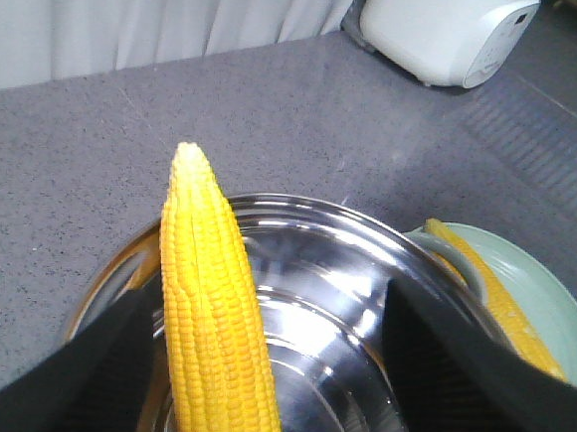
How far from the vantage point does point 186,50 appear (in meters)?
0.627

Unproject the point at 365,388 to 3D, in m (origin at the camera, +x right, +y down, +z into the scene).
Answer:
(0.050, 0.113, 0.333)

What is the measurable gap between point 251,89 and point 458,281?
1.329ft

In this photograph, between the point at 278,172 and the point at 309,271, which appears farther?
the point at 278,172

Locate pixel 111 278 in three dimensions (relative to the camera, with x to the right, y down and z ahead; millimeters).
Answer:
(-85, 30, 236)

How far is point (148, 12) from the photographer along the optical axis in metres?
0.539

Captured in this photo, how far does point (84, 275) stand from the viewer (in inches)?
14.93

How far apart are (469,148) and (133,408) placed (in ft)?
2.182

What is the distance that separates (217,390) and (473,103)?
691 mm

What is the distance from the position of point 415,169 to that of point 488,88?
327 millimetres

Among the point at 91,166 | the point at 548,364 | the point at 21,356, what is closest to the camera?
the point at 21,356

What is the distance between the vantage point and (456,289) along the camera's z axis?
30.4cm

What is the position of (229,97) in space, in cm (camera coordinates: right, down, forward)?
(-7.2, -14.5, 59.7)

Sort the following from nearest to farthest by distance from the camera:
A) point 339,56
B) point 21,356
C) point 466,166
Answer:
point 21,356 → point 466,166 → point 339,56

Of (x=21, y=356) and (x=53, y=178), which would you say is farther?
(x=53, y=178)

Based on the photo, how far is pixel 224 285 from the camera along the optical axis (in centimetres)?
23.9

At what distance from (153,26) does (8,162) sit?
0.236 m

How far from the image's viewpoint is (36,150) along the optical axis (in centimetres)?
44.6

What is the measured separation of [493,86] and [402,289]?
84.4 cm

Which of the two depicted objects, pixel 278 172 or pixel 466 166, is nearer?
pixel 278 172

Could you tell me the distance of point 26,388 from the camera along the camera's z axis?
7.4 cm

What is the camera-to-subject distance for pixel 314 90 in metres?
0.669

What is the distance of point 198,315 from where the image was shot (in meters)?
0.233
